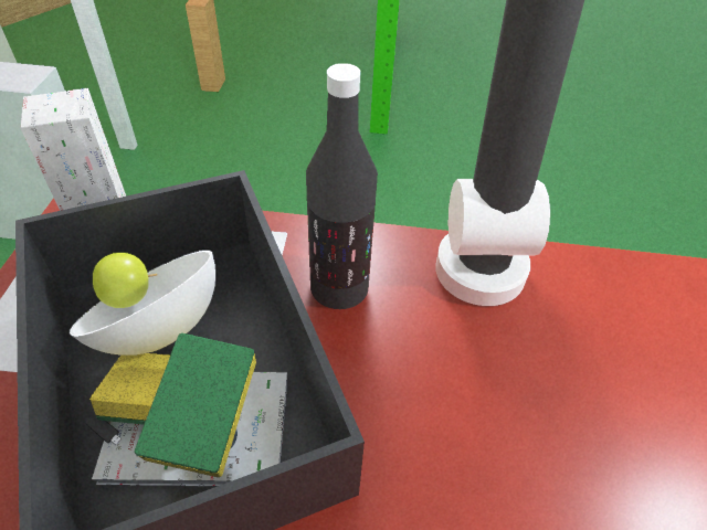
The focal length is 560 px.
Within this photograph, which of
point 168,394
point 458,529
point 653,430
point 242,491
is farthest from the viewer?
point 653,430

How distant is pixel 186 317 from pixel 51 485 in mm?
181

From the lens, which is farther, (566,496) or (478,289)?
(478,289)

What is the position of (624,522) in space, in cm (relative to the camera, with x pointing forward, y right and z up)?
(53.9, 26.2, -24.9)

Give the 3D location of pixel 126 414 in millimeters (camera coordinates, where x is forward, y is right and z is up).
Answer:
(543, -221, -146)

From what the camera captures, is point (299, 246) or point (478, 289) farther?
point (299, 246)

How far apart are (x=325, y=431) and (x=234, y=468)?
99 millimetres

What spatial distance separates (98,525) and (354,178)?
408 mm

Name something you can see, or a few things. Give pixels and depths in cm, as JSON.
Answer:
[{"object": "sponge", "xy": [197, 405], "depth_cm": 49.3}, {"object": "bowl", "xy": [157, 316], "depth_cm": 52.8}, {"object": "plug", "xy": [104, 430], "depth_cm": 55.8}, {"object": "box", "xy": [71, 148], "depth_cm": 66.1}]

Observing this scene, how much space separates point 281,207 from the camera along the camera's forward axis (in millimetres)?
2178

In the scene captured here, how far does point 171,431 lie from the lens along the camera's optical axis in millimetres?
481

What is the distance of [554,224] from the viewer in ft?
7.082

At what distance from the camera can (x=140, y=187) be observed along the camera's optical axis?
7.323 feet

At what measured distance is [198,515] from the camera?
0.434 meters

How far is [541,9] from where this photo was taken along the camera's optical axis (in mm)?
499

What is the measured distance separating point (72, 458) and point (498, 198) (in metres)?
0.519

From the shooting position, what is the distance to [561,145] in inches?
99.00

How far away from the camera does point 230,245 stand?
2.499ft
